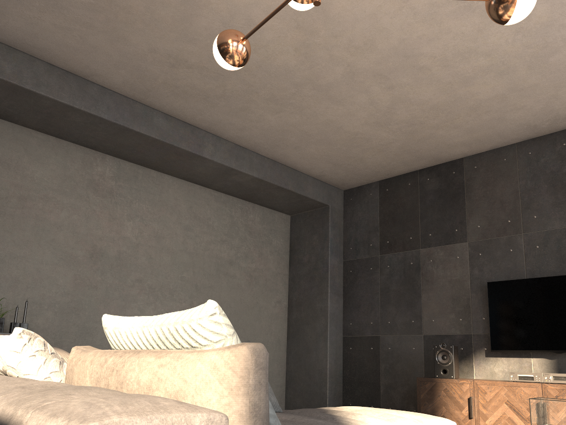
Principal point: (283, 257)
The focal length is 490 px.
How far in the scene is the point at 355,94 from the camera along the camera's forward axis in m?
4.43

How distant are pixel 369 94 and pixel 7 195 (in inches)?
134

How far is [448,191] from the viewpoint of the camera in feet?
18.9

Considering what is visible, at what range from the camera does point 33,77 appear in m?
4.00

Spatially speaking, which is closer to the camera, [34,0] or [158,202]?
[34,0]

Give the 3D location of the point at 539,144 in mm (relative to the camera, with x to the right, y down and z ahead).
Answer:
(2682, -1175, 5098)

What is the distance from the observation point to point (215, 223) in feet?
20.1

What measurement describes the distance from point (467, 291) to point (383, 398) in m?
1.63

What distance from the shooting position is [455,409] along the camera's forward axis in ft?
15.5

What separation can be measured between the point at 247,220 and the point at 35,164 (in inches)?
105

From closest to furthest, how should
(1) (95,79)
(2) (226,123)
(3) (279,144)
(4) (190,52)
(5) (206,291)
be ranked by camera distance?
(4) (190,52)
(1) (95,79)
(2) (226,123)
(3) (279,144)
(5) (206,291)

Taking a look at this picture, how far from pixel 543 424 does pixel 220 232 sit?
4619mm

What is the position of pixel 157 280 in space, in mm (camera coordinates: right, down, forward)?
(-1393, 255, 5431)

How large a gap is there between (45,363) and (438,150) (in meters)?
4.98

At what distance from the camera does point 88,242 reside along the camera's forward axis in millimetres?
4920

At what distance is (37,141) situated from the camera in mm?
4686

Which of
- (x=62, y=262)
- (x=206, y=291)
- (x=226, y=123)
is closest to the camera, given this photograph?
(x=62, y=262)

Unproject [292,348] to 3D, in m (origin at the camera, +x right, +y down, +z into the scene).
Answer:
(0.13, 1.25, 6.66)

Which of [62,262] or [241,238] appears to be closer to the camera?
[62,262]

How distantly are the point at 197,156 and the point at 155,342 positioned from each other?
13.9 feet

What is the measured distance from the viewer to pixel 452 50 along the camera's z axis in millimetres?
3774

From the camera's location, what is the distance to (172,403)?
31.2 inches

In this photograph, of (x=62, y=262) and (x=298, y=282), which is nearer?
(x=62, y=262)
